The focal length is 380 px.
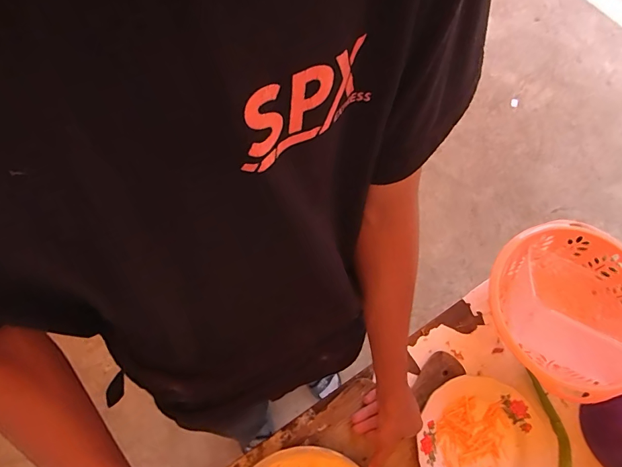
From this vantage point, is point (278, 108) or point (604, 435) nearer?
point (278, 108)

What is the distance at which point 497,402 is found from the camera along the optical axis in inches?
21.64

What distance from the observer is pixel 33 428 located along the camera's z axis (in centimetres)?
32.1

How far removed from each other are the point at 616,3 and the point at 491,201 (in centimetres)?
140.2

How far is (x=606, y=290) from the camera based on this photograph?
598mm

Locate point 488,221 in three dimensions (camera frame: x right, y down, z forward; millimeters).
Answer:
(692, -46, 1455)

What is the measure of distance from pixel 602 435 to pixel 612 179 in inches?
50.94

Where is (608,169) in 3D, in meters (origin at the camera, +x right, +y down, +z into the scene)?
(1.196, -0.255, 1.481)

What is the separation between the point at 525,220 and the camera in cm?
142.6

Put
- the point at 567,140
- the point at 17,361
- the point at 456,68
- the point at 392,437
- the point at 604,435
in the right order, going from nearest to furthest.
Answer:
the point at 456,68 < the point at 17,361 < the point at 392,437 < the point at 604,435 < the point at 567,140

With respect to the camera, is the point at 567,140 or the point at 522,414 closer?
the point at 522,414

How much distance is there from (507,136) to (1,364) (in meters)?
1.736

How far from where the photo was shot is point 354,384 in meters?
0.574

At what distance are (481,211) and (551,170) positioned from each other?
0.344m

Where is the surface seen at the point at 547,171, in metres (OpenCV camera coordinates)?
(0.950, -0.247, 1.496)

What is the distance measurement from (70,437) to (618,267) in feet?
2.400

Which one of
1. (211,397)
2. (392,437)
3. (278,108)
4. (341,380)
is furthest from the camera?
(341,380)

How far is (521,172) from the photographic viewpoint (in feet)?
4.978

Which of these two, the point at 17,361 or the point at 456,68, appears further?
the point at 17,361

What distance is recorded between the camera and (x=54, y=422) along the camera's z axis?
332mm

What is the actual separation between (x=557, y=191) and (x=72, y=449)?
1.654 m

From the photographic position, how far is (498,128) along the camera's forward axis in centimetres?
160.7

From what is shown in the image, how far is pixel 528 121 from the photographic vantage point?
158.1 centimetres
